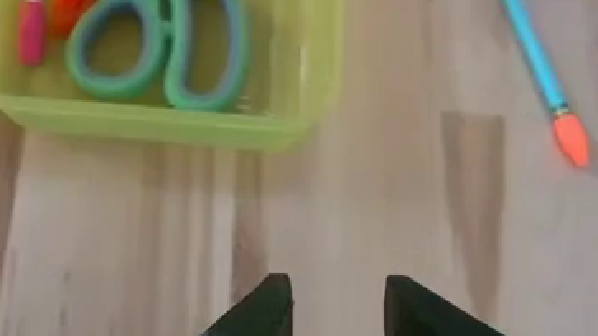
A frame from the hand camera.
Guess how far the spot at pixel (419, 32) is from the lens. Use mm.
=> Approximately 272 millimetres.
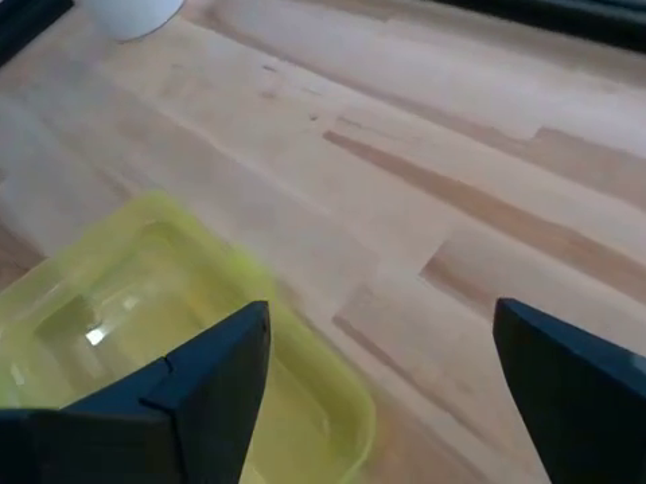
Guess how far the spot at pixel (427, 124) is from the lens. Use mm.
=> Approximately 270 millimetres.
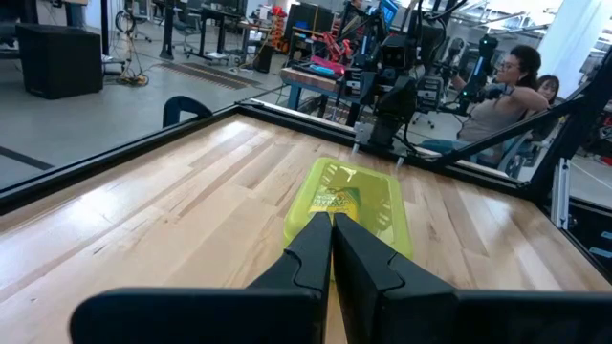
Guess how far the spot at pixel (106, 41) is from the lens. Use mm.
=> Approximately 3267 millimetres.
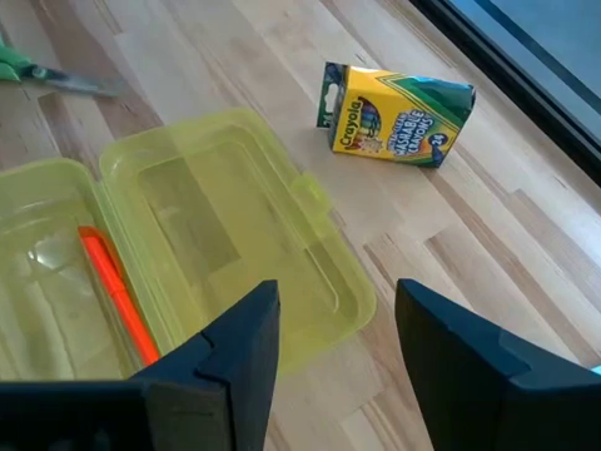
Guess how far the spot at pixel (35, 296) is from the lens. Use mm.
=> Approximately 292 millimetres.
